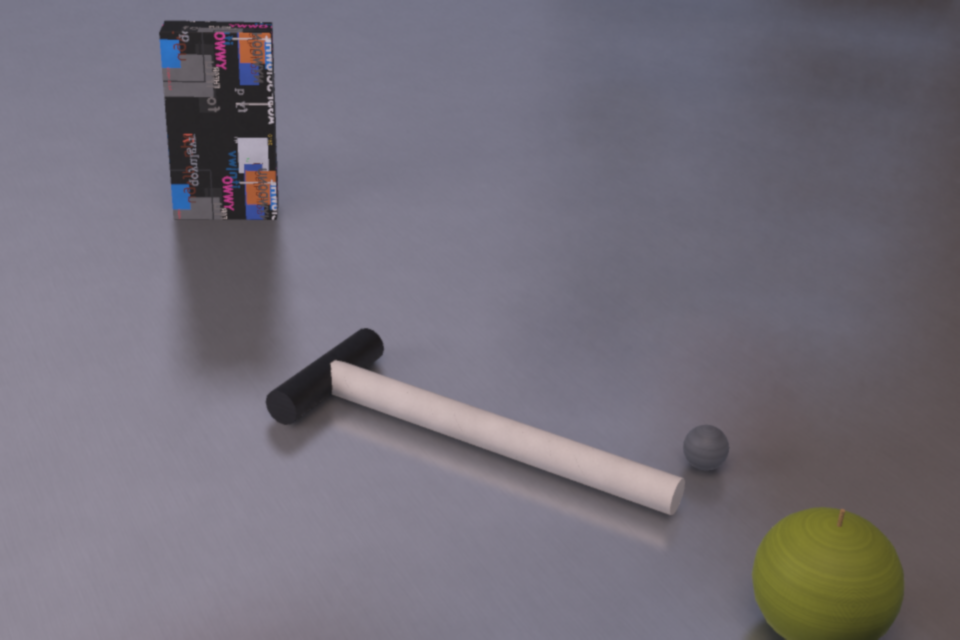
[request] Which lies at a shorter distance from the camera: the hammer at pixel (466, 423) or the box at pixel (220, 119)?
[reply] That's the hammer.
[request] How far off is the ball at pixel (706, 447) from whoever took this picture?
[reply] It's 826 mm away.
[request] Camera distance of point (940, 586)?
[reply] Point (940, 586) sits about 748 mm away.
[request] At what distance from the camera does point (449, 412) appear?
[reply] I'd estimate 852 mm.
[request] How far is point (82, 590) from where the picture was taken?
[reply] 710 mm or so.
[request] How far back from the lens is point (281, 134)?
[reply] 1388 mm or so.
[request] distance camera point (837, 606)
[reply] Maybe 650 mm.
